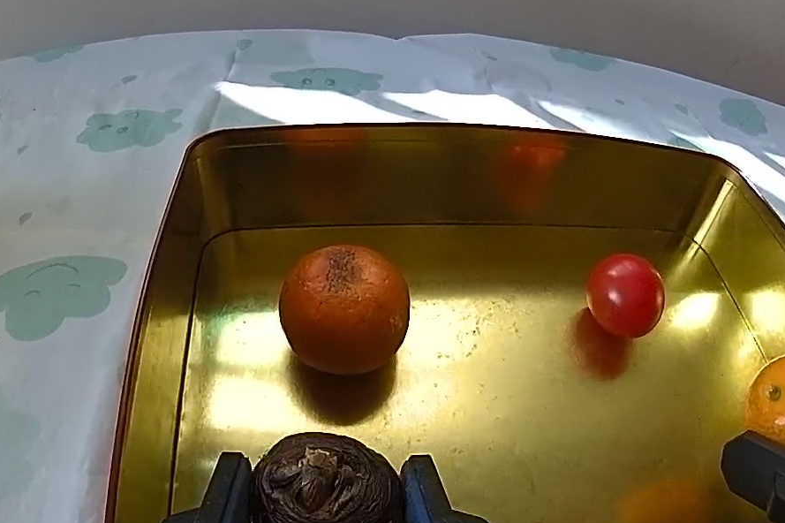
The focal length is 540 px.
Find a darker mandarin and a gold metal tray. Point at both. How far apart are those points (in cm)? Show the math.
Darker mandarin: pixel (345, 308), depth ~ 15.8 cm
Gold metal tray: pixel (498, 436), depth ~ 16.3 cm
Difference in the image plane ~ 6.3 cm
Depth difference = 16.3 - 15.8 = 0.5 cm
Straight-line distance = sqrt(difference in the image plane**2 + depth difference**2) = sqrt(6.3**2 + 0.5**2) = 6.3 cm
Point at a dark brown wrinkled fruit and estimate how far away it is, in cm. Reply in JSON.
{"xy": [328, 516], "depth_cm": 10.7}
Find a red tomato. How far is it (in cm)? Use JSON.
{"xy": [626, 295], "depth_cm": 17.0}
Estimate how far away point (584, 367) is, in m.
0.179
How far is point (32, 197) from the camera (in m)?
0.245
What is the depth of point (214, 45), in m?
0.345
